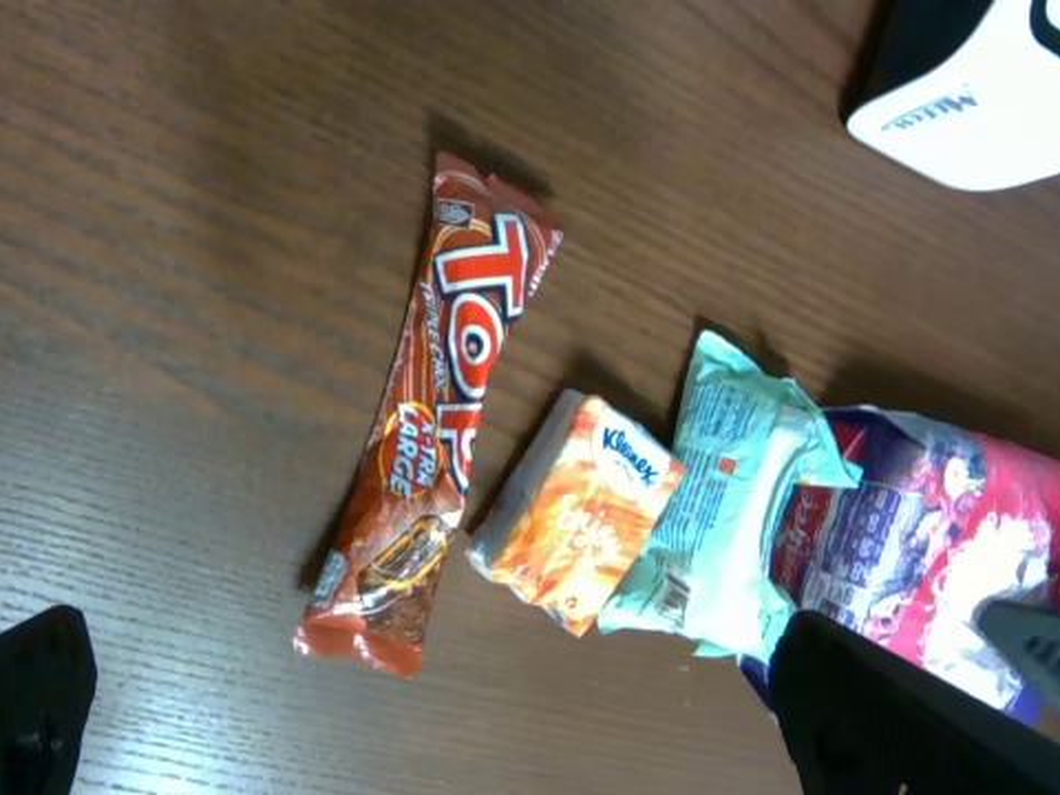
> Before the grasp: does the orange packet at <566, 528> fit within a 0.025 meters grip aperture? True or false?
false
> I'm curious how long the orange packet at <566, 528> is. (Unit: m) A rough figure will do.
It measures roughly 0.07 meters.
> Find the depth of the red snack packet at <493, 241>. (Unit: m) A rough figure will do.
Somewhere near 0.23 meters.
